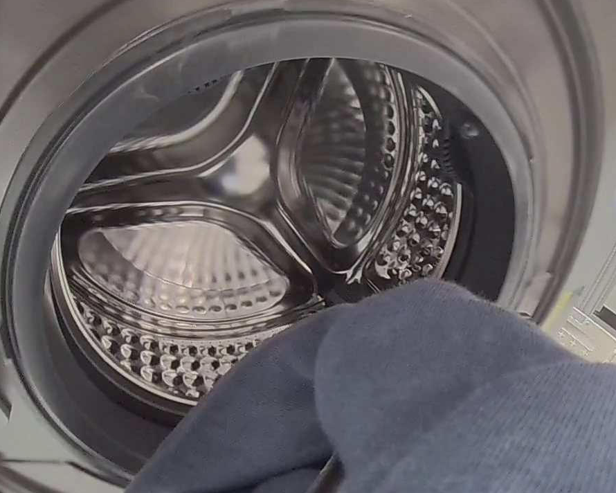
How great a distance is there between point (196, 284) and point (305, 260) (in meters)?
0.160

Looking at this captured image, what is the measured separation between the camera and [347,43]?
0.127 m

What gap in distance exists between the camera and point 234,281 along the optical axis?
52.4 cm

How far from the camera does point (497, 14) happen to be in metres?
0.144

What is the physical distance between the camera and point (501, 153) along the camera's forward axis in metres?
0.180

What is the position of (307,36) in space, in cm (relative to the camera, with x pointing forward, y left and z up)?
(12.2, 0.3, 7.6)

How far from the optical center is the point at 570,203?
23.3 cm

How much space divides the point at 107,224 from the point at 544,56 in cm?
46.0

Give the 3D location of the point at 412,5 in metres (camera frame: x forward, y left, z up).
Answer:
(0.130, -0.039, 0.102)

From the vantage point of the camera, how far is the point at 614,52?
0.545 ft

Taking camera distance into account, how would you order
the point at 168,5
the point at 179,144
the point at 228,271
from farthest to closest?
1. the point at 228,271
2. the point at 179,144
3. the point at 168,5

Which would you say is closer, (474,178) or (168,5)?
(168,5)

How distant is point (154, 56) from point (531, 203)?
22.8 centimetres

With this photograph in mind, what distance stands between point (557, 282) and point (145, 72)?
1.109ft

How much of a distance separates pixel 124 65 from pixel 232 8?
0.130ft

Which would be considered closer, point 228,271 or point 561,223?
point 561,223

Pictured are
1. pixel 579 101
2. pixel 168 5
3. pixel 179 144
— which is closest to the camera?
pixel 168 5

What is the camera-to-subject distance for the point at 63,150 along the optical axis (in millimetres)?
112

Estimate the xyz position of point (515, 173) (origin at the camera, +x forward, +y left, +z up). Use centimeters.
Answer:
(19.0, -12.2, 4.6)

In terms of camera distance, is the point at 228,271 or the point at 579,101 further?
the point at 228,271

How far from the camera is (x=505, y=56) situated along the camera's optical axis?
15.7cm

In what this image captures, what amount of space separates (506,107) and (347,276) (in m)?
0.426

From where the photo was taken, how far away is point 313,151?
0.466m
